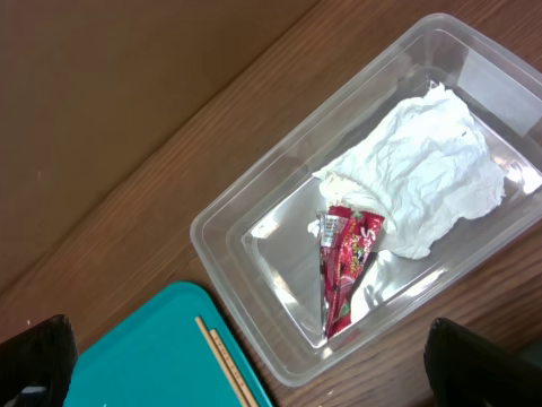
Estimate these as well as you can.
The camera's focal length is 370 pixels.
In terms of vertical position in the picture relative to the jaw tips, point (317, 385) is further down.
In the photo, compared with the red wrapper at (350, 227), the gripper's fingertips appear lower.
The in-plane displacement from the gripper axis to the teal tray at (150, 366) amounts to 5 in left and 13 in down.
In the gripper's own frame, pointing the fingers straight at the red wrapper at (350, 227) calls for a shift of 4 in right and 4 in down.
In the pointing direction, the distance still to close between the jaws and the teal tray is 11 in.
